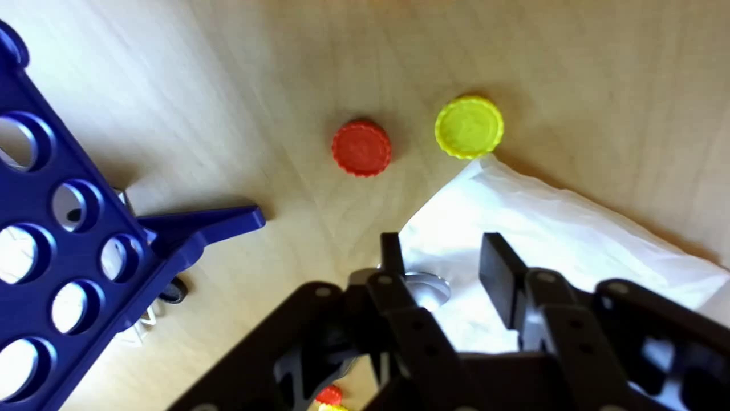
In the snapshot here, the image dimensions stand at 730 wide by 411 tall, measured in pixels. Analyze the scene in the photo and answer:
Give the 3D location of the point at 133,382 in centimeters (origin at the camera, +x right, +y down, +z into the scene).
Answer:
(-27.6, 20.6, 49.4)

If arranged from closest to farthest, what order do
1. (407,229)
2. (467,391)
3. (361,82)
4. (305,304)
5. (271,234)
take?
(467,391)
(305,304)
(361,82)
(407,229)
(271,234)

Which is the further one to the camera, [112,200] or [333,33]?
[112,200]

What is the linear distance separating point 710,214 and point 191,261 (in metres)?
0.287

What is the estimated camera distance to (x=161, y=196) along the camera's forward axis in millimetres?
283

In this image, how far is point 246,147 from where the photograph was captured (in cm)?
24.3

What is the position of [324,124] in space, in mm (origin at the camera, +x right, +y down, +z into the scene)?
(-23, -44, 223)

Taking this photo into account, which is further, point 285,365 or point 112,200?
point 112,200

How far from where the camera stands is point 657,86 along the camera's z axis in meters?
0.178

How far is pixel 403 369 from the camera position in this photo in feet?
0.281

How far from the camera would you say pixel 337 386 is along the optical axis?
1.316 ft

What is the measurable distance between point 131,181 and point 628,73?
0.950 ft

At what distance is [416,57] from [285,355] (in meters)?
0.146

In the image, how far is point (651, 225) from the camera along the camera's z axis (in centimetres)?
22.2

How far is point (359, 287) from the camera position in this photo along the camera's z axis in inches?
5.07

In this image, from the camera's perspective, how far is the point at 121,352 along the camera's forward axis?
44.8cm

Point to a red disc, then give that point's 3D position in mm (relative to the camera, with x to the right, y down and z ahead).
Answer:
(362, 149), at (-3, -31, 222)

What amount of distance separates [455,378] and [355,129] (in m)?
0.156
